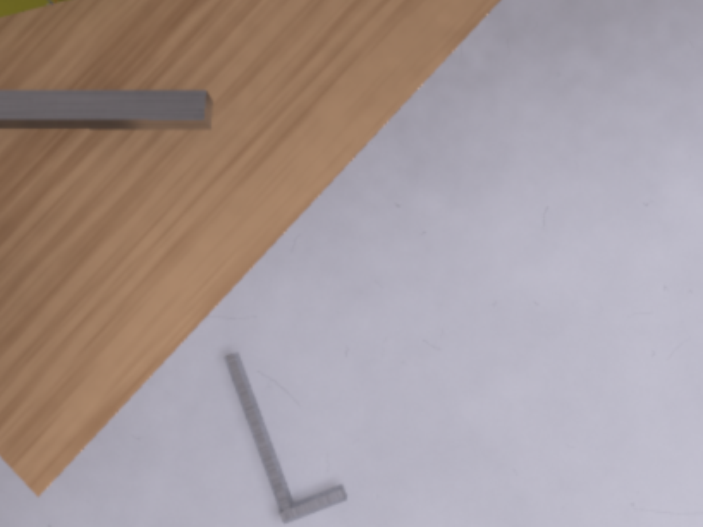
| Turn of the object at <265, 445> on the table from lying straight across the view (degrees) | 68 |
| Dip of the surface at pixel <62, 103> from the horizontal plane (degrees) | 0 |
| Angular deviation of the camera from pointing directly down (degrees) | 12 |
